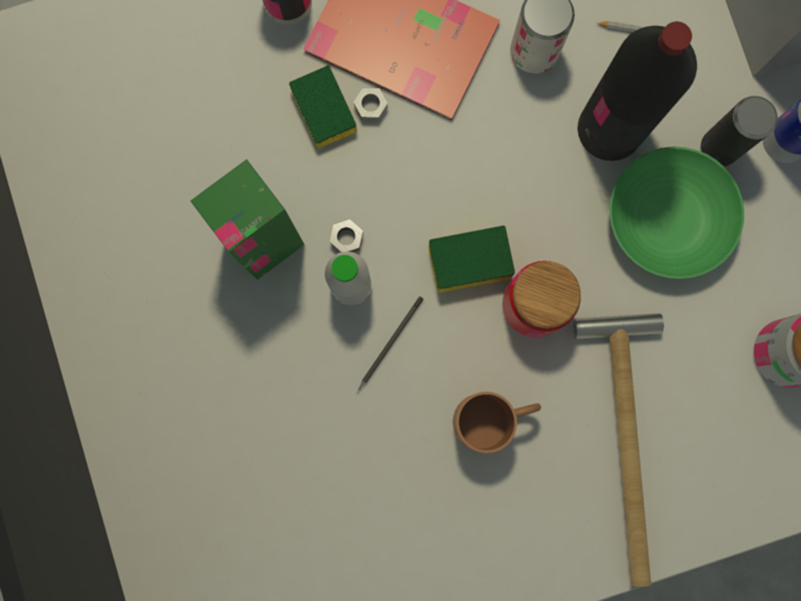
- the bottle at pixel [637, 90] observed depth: 103 centimeters
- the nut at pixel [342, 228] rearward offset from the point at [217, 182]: 19 centimeters
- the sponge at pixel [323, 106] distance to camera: 125 centimeters
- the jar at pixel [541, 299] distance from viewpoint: 114 centimeters
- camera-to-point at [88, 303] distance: 125 centimeters
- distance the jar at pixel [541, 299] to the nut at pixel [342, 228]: 28 centimeters
